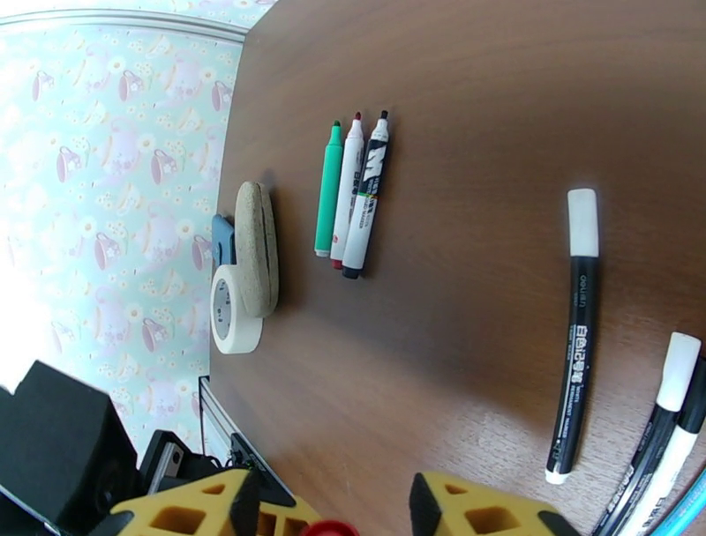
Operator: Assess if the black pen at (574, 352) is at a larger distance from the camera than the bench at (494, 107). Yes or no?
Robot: No.
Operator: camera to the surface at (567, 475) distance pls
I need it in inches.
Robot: 5.7
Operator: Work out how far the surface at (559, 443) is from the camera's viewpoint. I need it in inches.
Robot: 5.8
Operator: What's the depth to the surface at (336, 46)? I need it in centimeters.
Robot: 32.0
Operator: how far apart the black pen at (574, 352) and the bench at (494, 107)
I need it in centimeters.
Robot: 14.7
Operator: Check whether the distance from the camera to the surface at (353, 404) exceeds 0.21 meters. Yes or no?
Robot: Yes.
